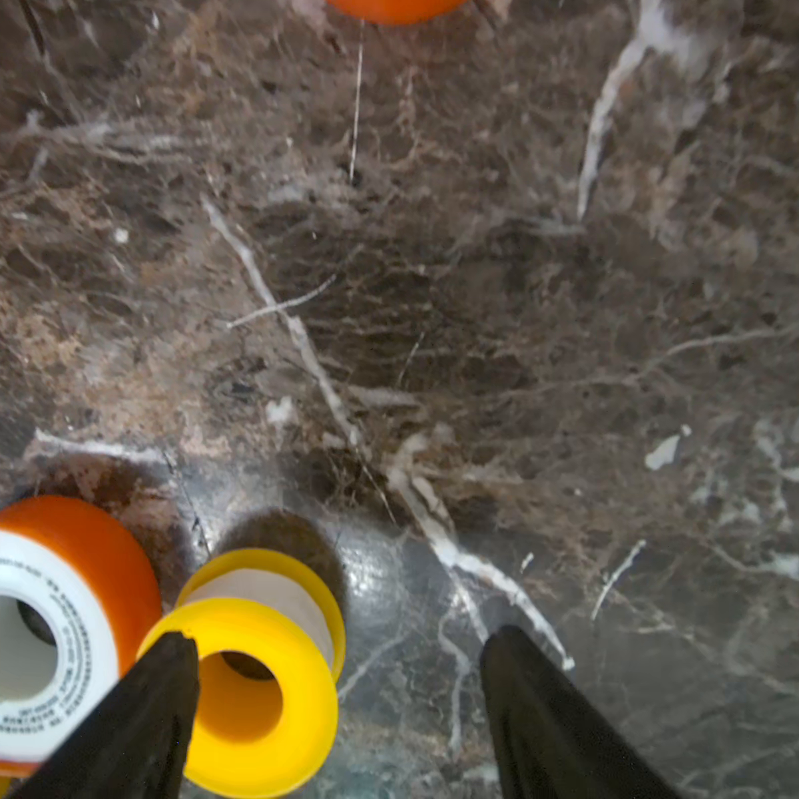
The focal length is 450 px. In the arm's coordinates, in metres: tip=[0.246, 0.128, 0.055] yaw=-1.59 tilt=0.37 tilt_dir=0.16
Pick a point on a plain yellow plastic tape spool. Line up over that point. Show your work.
Plain yellow plastic tape spool: pixel (312, 698)
Going straight down, the gripper lands at: (352, 552)
Error right in the image ≈ -0.008 m
Error up in the image ≈ -0.027 m
Image right, in the arm's axes = (cos(yaw), sin(yaw)) = (cos(-1.59), sin(-1.59)) = (-0.019, -1.000)
Image up, in the arm's axes = (-sin(yaw), cos(yaw)) = (1.000, -0.019)
Move = error right × image right + error up × image up = -0.008 × (-0.019, -1.000) + (-0.027) × (1.000, -0.019) = (-0.027, 0.009) m
New position = tip + move = (0.246, 0.128) + (-0.027, 0.009) = (0.219, 0.137) m
Length of the move = √((-0.027)² + 0.009²) = 0.028 m
Lined up before moving (within 0.02 m)? 0.028 ≥ 0.02, so no
